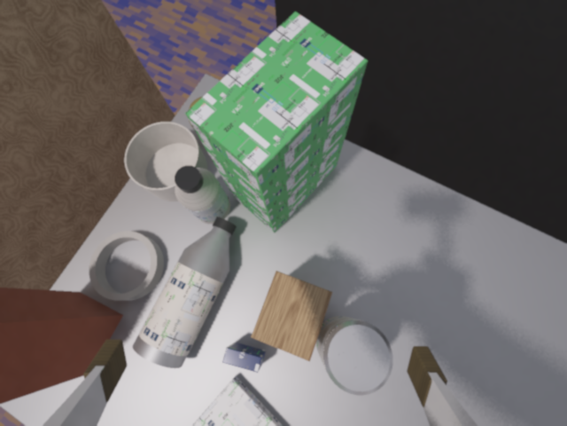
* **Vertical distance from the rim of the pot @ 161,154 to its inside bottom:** 0.06 metres
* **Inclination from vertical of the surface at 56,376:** 0 deg
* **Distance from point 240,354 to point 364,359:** 0.14 metres
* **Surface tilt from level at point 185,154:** 0 deg
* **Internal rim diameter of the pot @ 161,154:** 0.10 metres
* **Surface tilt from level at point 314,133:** 90 deg
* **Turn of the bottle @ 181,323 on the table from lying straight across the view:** 65 deg
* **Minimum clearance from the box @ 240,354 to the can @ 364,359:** 0.07 metres
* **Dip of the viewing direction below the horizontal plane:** 74 deg
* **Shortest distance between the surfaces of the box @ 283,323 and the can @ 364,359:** 0.01 metres
